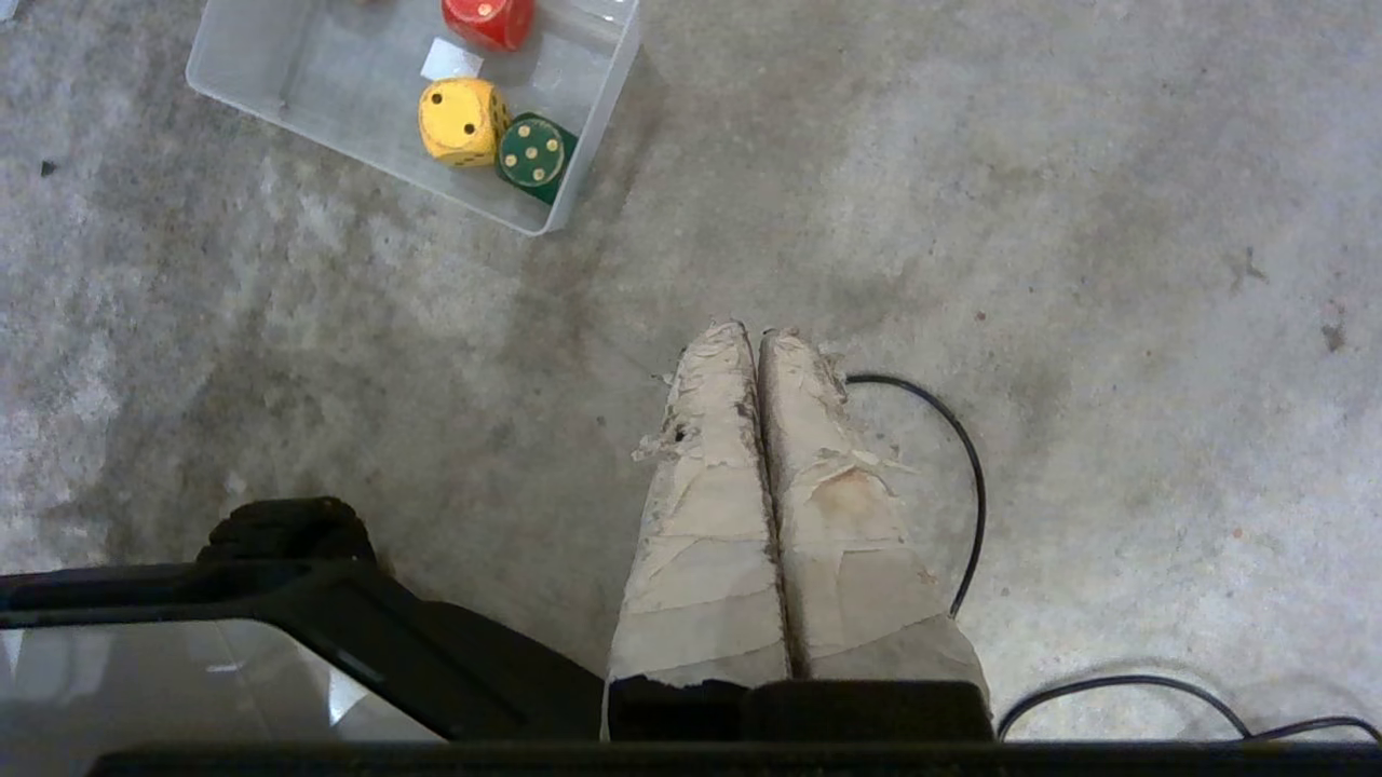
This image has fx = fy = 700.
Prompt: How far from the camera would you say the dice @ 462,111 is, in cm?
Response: around 47.9 cm

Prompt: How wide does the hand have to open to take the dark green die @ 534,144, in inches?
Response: around 2.0 in

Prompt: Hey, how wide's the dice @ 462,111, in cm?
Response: around 6.2 cm

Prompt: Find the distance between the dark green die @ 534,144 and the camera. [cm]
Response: around 47.9 cm

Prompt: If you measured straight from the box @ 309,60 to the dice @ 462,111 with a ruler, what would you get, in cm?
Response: around 16.0 cm

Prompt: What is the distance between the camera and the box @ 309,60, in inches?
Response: around 21.0 in

